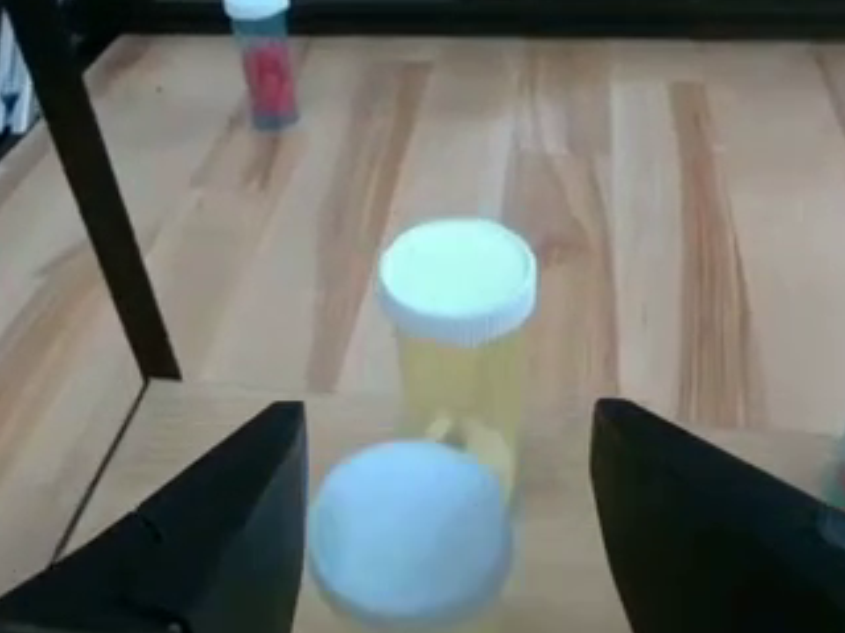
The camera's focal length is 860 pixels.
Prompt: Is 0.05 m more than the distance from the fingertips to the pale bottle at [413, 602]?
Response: yes

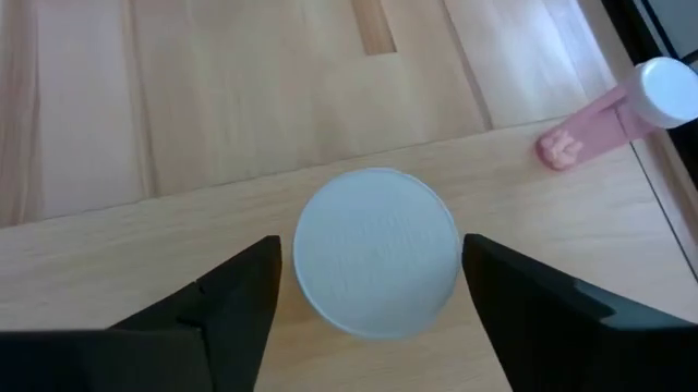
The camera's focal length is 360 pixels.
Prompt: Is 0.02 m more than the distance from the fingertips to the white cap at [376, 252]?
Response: yes

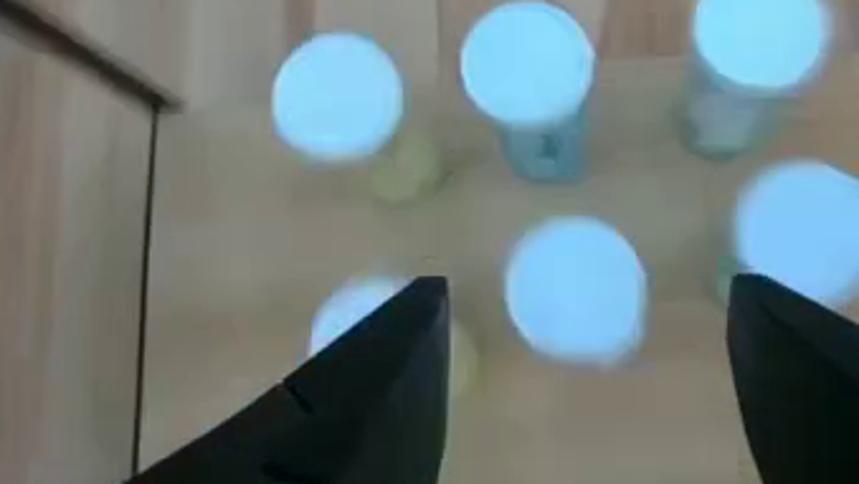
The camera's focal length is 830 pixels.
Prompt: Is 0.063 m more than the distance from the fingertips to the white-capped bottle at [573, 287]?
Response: yes

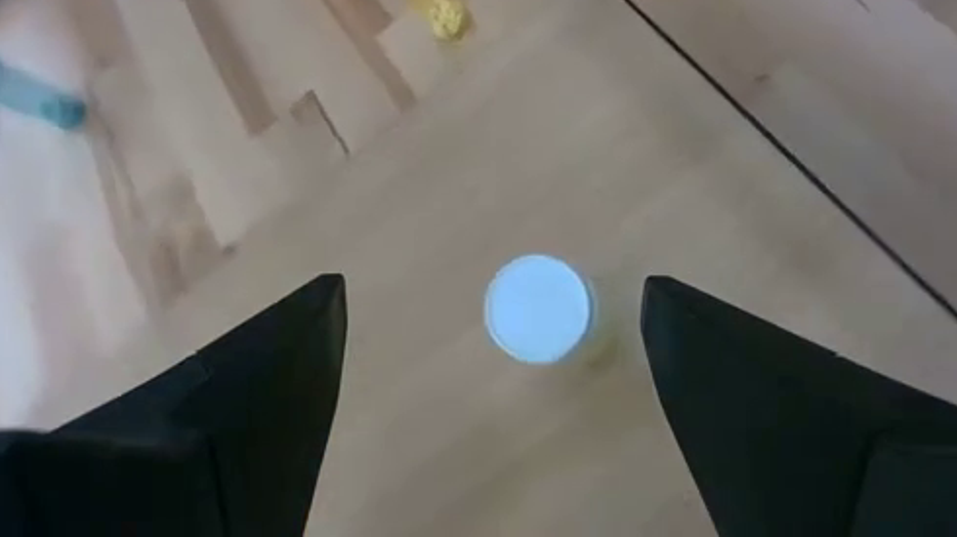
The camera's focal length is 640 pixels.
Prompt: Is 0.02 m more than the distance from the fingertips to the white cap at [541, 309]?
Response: no

